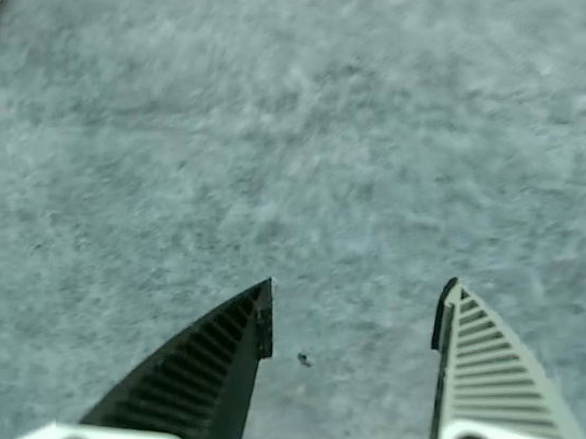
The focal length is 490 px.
Looking at the spot at pixel <309, 378> and the spot at pixel <166, 399>, what sits nearer the lens is the spot at pixel <166, 399>.
The camera depth at the spot at pixel <539, 70> is 14.3 cm.
Going straight from the spot at pixel <551, 295> to the spot at pixel <309, 378> covers 7.3 cm.
The distance from the camera to the spot at pixel <474, 181> is 14.3 cm.
From where the picture was taken, the spot at pixel <324, 67> is about 15.1 cm away.
The camera depth at the spot at pixel <551, 295> is 13.9 cm.
